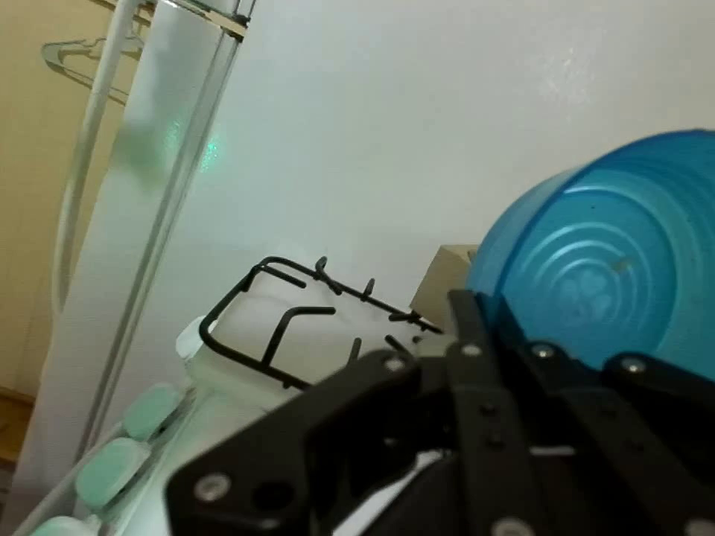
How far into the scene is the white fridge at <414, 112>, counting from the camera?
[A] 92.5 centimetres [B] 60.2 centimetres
B
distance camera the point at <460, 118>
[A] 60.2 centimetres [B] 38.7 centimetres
A
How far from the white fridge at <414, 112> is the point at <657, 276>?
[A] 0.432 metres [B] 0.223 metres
A
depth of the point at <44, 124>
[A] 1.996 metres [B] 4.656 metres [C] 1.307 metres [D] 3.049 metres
C
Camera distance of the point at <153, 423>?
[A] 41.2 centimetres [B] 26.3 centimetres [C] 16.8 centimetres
A
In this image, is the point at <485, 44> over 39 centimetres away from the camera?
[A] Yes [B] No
A
